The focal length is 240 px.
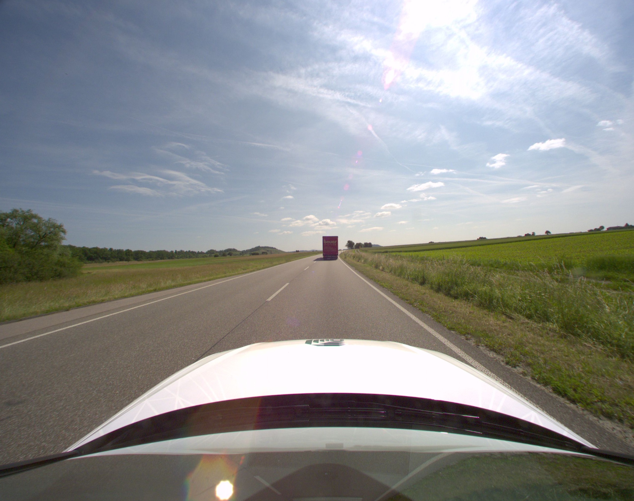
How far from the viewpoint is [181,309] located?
6.73 m

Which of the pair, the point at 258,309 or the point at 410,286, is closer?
the point at 258,309

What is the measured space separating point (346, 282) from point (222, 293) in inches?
216

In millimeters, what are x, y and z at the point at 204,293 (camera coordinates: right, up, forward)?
(-4583, -1697, 9259)

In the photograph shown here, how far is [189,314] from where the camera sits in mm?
5929

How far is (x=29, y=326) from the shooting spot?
214 inches

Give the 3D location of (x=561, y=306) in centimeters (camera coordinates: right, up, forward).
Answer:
(456, -109, 452)

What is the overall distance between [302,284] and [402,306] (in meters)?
5.41

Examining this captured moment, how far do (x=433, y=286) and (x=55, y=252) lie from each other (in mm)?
71338

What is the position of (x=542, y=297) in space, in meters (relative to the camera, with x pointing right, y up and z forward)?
(4.79, -1.03, 5.13)

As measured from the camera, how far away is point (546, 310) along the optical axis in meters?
4.91

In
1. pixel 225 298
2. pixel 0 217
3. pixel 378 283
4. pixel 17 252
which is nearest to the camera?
pixel 225 298

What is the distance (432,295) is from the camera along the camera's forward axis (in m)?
7.63

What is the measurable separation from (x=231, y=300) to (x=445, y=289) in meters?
7.36

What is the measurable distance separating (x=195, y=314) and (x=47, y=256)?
6082 centimetres

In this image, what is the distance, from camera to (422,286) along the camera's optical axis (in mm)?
9798

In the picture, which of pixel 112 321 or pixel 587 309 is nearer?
pixel 587 309

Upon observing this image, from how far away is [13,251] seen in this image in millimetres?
39632

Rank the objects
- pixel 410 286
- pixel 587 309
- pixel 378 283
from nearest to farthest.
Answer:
1. pixel 587 309
2. pixel 410 286
3. pixel 378 283

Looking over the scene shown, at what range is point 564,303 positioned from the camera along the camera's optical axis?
4618 mm

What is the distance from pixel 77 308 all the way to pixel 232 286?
16.2ft

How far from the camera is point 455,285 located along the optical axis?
7.96 metres

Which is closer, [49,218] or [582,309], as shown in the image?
[582,309]
